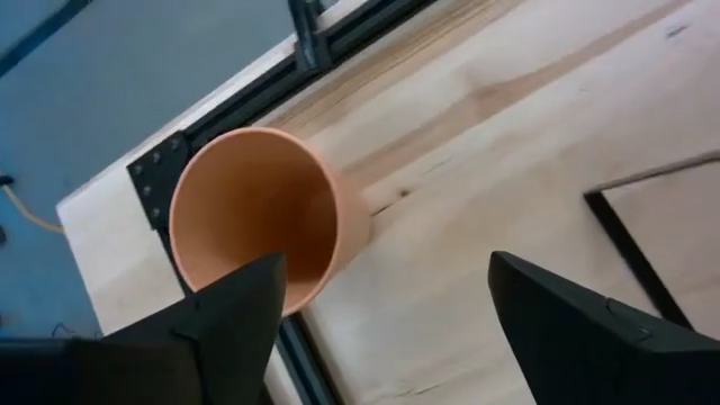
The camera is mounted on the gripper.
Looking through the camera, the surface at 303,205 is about 27.7 centimetres away.
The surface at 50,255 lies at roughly 148.4 centimetres from the camera.
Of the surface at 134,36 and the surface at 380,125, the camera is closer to the surface at 380,125.
